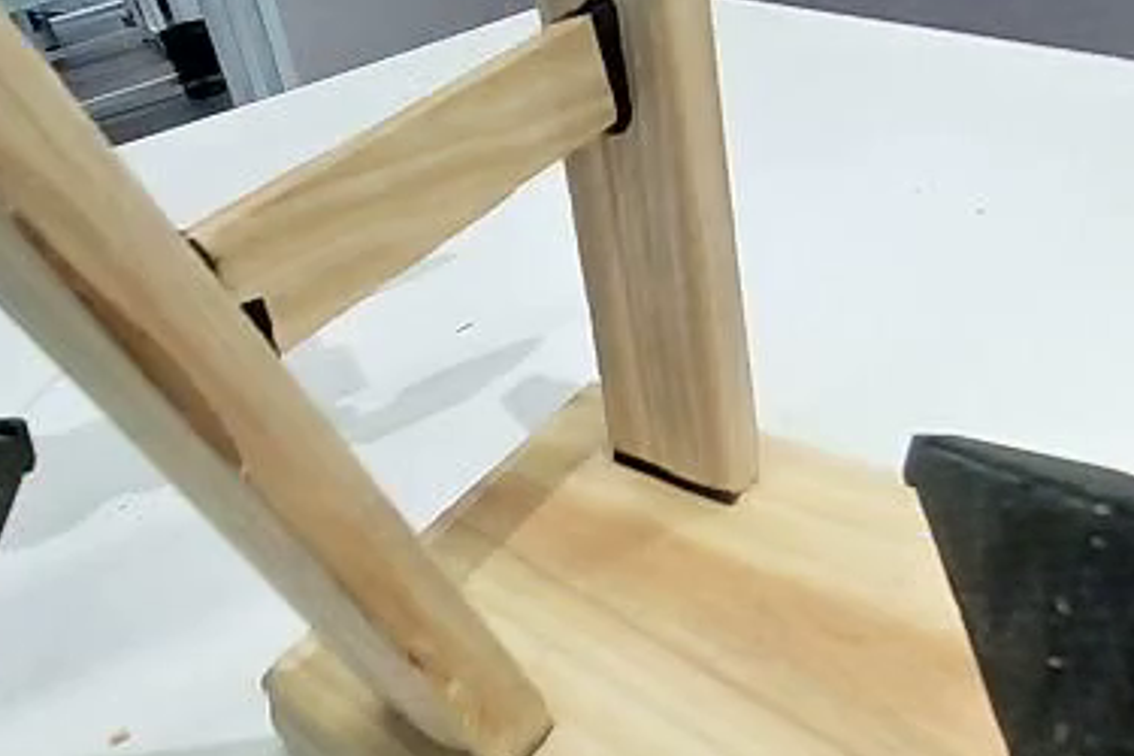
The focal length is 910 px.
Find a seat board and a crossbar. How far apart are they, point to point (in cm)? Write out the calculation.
Seat board: pixel (784, 736), depth ≈ 17.7 cm
Crossbar: pixel (406, 185), depth ≈ 16.9 cm
Gap in the image plane ≈ 12.7 cm
Depth gap = 17.7 - 16.9 = 0.8 cm
Straight-line distance = sqrt(gap in the image plane^2 + depth gap^2) = sqrt(12.7^2 + 0.8^2) = 12.7 cm
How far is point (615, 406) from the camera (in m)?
0.245
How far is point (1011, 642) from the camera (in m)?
0.080
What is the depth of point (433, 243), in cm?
17.6
